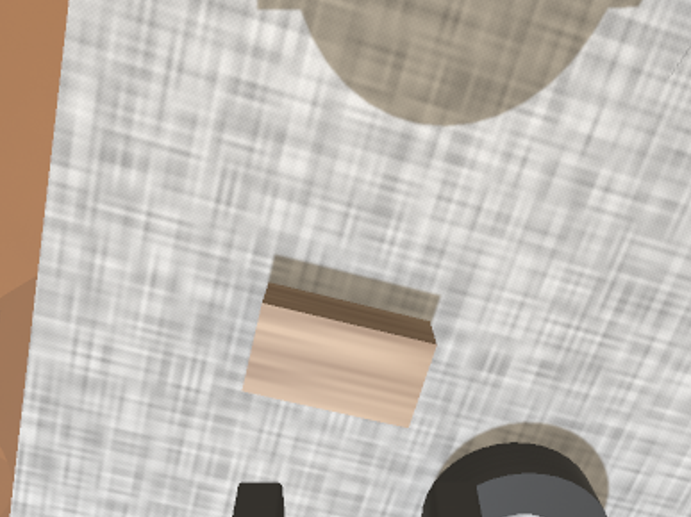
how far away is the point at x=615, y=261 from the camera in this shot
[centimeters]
22.1 centimeters
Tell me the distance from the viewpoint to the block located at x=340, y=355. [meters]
0.210 meters
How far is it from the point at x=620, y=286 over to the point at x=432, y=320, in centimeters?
6.2 centimeters
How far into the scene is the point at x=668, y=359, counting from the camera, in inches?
9.1 inches
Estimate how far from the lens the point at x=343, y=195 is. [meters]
0.215 meters
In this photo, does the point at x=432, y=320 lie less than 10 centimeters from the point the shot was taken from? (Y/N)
N
